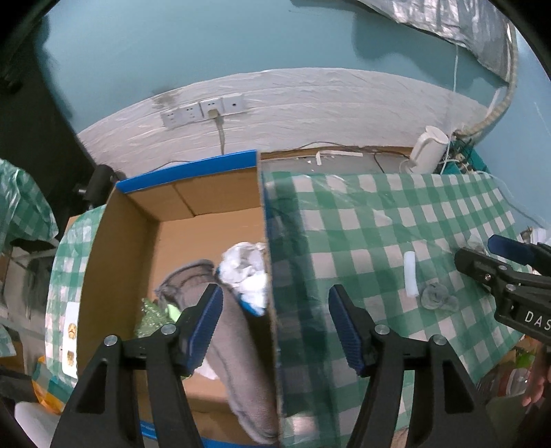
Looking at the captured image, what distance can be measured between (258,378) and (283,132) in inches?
33.41

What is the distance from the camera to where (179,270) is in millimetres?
193

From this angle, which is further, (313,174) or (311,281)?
(313,174)

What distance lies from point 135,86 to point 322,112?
2.400ft

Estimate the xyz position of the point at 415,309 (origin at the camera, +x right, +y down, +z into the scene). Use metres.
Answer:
(0.200, 0.109, 0.236)

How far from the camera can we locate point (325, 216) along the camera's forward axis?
0.989 ft

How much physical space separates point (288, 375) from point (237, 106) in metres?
0.804

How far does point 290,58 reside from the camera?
0.522 metres

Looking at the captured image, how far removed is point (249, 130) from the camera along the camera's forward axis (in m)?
0.781

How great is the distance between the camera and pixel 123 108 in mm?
576

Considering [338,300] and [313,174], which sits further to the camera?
[313,174]

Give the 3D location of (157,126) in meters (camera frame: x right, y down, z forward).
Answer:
(-0.478, -0.432, 0.694)

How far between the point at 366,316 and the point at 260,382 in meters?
0.105

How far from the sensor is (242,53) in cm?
49.7

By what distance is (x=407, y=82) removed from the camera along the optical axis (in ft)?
1.815

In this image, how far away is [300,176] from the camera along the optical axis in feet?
1.091

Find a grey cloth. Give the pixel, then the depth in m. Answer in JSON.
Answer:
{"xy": [234, 344], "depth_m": 0.150}

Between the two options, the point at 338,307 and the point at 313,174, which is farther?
the point at 313,174

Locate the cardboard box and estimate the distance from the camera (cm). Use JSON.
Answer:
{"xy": [144, 241], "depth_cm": 30.9}
